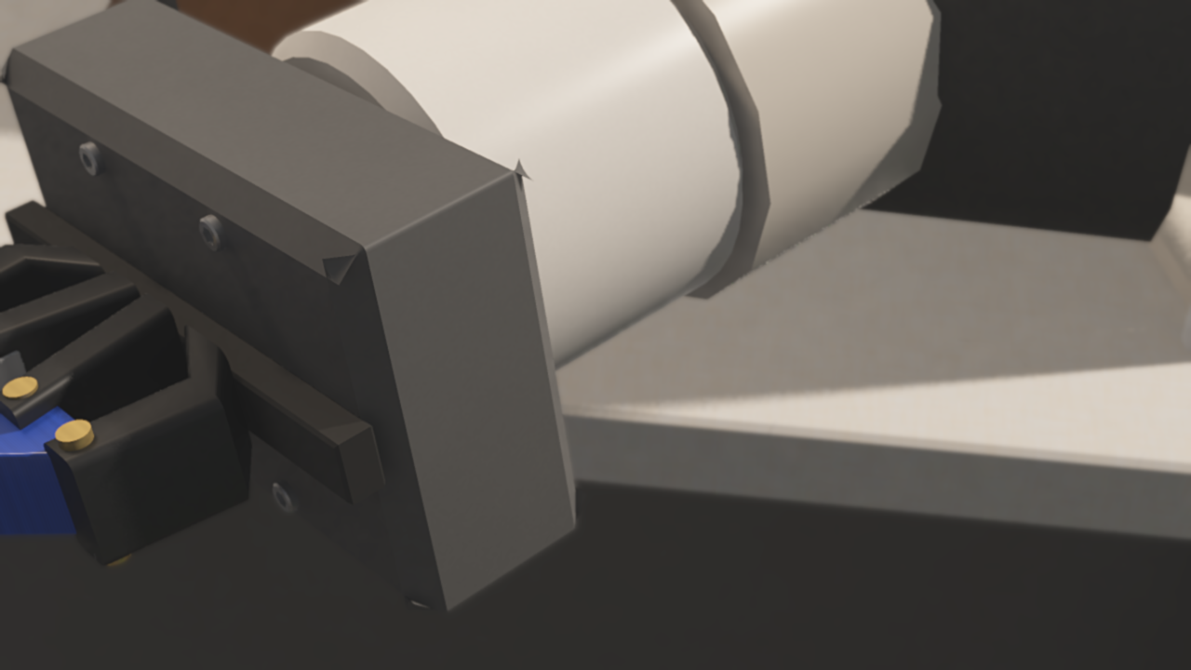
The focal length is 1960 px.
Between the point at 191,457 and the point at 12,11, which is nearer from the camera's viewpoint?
the point at 191,457

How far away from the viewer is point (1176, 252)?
621 mm

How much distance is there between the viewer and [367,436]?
249mm

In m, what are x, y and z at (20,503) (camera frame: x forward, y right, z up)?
(0.255, -0.075, -0.022)

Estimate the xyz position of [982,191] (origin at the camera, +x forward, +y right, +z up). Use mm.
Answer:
(338, 67, 25)

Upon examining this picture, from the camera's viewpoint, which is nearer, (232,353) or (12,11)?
(232,353)

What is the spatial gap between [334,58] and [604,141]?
0.041 metres

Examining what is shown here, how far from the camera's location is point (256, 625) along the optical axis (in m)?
1.558

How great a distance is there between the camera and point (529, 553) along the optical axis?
0.904 feet

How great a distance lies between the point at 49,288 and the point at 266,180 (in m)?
0.054

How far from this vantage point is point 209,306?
0.275 meters

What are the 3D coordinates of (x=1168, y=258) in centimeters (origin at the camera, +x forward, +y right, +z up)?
(62.2, 18.2, 2.4)

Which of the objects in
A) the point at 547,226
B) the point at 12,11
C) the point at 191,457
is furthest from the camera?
the point at 12,11

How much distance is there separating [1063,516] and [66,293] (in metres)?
0.369

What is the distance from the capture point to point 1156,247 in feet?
2.069

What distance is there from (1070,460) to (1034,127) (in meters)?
0.254

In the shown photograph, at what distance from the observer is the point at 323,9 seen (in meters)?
0.750

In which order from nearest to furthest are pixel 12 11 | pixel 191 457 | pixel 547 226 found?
pixel 191 457 → pixel 547 226 → pixel 12 11

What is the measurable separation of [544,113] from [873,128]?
0.062m

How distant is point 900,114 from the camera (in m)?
0.317

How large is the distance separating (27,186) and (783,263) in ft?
0.834

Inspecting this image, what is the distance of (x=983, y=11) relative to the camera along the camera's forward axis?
1.031ft

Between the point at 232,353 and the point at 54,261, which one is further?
the point at 54,261
